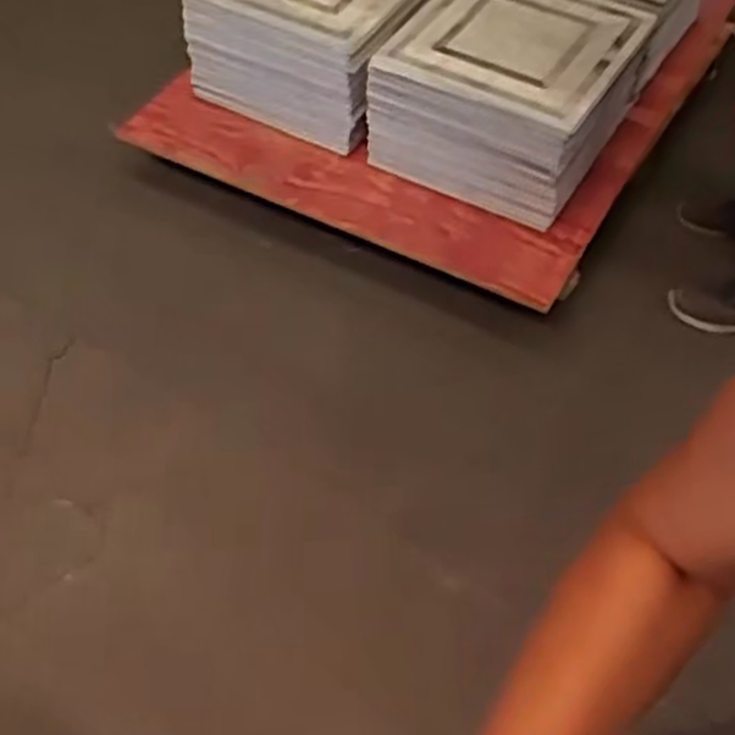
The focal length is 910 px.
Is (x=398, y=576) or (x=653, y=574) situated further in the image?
(x=398, y=576)

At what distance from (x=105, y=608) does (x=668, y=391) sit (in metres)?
1.044

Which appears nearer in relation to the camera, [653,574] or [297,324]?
[653,574]

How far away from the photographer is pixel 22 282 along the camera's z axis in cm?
174.5

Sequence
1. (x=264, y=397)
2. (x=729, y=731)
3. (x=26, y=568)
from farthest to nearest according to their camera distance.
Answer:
1. (x=264, y=397)
2. (x=26, y=568)
3. (x=729, y=731)

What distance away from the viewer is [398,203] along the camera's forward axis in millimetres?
1664

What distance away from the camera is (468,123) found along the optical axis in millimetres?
1536

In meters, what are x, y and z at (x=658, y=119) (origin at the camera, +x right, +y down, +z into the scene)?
(0.578, -0.494, 1.806)

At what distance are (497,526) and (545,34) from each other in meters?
0.856

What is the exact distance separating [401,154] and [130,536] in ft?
2.652

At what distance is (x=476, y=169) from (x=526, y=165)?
88 millimetres

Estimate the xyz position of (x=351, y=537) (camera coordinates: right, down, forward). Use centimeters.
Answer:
(-2.8, 29.0, 156.2)

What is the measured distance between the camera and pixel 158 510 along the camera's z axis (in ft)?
5.056

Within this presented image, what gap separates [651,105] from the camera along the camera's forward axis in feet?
5.925

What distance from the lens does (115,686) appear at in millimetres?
1403

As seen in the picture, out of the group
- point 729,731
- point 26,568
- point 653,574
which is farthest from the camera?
point 26,568

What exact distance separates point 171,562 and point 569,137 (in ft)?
3.155

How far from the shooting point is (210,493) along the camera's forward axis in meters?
1.578

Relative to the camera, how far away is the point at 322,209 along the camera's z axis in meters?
1.682

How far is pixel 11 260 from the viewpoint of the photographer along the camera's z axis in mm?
1752

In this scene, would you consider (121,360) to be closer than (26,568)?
No

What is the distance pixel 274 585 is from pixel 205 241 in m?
0.667

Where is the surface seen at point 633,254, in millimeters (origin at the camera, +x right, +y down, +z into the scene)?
(511, -218, 1758)
